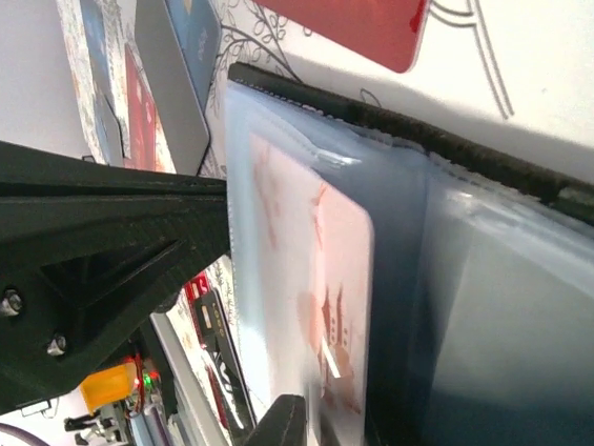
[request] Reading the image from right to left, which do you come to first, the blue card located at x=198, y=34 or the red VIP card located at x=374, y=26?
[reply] the red VIP card
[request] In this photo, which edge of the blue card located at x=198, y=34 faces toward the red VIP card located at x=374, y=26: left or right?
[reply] right
